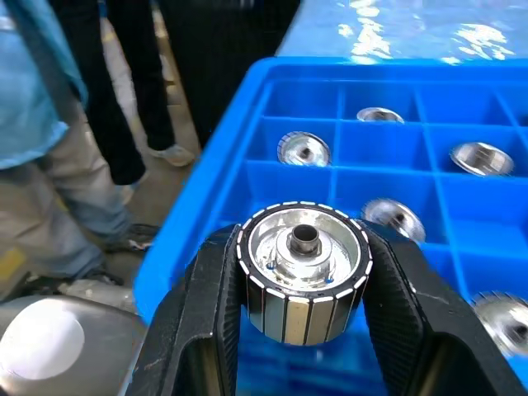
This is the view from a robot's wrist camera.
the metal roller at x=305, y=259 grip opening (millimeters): 30
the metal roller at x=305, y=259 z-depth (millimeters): 80
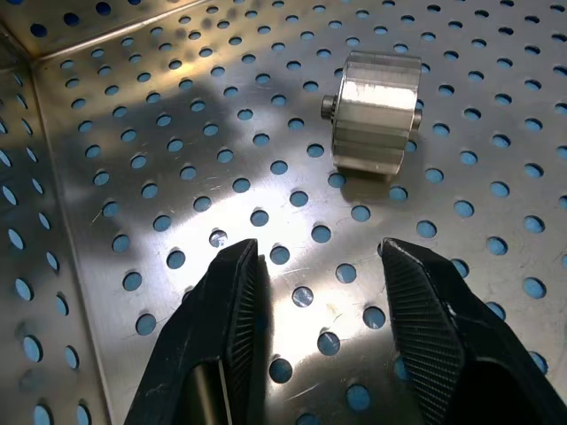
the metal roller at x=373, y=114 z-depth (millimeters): 106
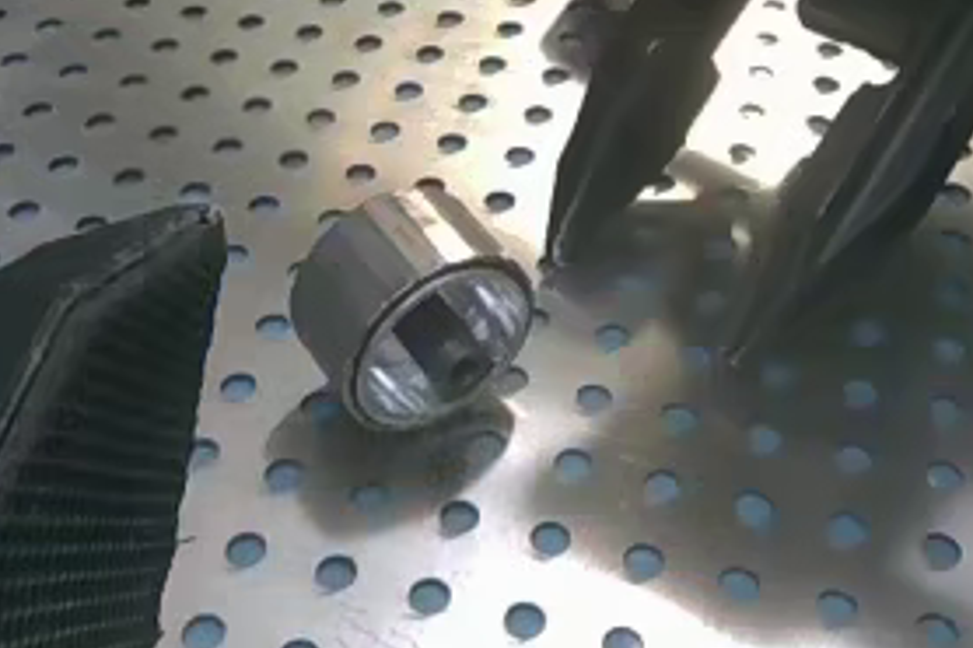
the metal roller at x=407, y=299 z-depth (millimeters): 214
